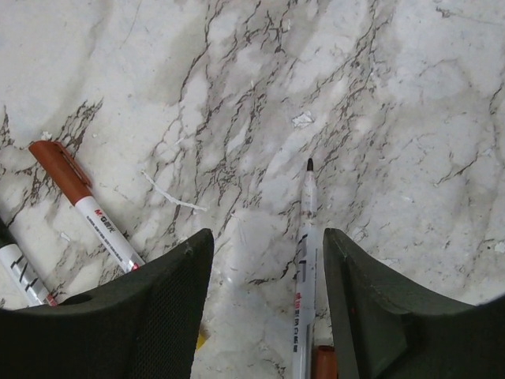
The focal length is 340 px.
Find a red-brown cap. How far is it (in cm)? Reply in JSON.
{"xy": [48, 150], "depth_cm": 18.4}
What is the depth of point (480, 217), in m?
0.179
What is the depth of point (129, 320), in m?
0.066
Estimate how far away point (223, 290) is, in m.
0.182
